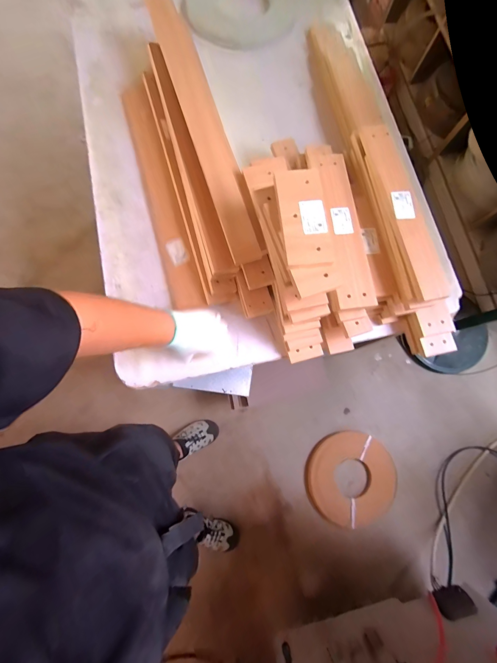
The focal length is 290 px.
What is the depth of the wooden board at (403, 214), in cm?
59.8
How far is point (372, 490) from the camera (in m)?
1.297
